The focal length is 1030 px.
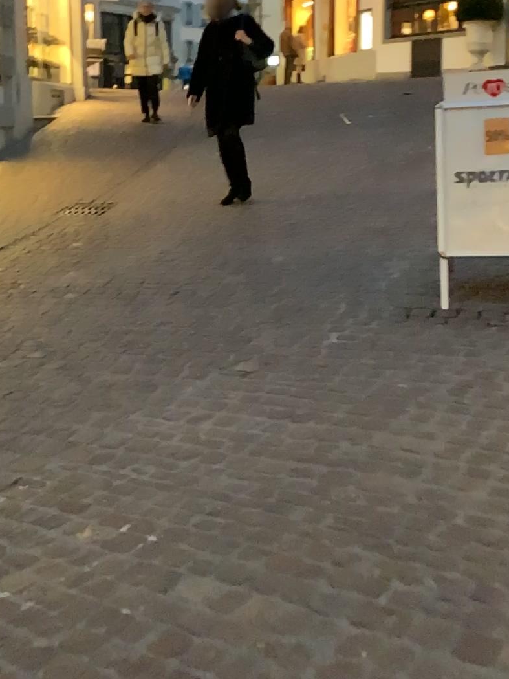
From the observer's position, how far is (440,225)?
15.4 feet

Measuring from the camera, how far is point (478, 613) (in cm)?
236

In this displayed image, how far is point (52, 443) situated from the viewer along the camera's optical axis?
3.53 meters

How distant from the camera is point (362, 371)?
398 centimetres

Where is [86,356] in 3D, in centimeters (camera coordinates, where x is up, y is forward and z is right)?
(-7, 438, -71)

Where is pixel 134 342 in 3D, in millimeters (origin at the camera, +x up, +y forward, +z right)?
(-8, 4533, -523)

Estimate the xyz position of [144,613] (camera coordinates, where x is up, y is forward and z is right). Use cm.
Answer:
(-63, 249, -26)

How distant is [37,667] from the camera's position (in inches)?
91.6

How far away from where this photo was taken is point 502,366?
392 centimetres

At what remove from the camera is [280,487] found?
3.06 metres

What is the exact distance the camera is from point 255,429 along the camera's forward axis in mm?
3519

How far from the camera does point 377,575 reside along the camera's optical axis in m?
2.56
